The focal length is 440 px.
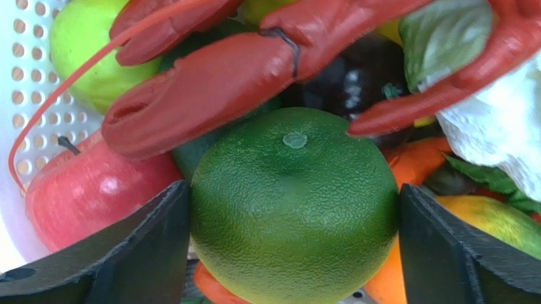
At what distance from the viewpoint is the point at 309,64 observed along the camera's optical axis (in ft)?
0.44

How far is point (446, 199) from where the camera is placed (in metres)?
0.19

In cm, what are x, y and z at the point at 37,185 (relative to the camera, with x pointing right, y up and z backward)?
(-10.4, -1.5, -20.3)

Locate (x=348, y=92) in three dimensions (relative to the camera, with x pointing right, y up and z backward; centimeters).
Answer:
(3.4, 2.6, -18.5)

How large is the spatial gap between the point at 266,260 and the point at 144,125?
6.2 cm

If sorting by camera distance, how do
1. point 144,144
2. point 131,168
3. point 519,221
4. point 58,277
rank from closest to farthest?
point 58,277 → point 144,144 → point 519,221 → point 131,168

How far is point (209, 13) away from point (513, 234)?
14.9cm

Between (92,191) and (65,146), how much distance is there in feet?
0.14

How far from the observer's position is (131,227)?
10.5 centimetres

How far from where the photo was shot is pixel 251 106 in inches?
5.45

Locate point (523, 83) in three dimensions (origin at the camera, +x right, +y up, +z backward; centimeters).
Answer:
(8.3, 2.2, -13.6)

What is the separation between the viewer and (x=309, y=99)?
0.621 feet

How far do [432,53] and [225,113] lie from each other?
87 mm

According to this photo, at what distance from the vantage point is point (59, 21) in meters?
0.22

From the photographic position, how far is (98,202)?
7.62 inches

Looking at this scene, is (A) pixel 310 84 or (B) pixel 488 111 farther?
(A) pixel 310 84

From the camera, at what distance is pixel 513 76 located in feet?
0.45

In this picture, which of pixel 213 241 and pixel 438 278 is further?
pixel 213 241

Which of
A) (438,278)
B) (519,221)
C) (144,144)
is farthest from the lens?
(519,221)

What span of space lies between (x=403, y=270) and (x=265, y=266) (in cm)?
4.9

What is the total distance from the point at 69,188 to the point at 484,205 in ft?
0.58

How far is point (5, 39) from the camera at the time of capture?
21.1cm
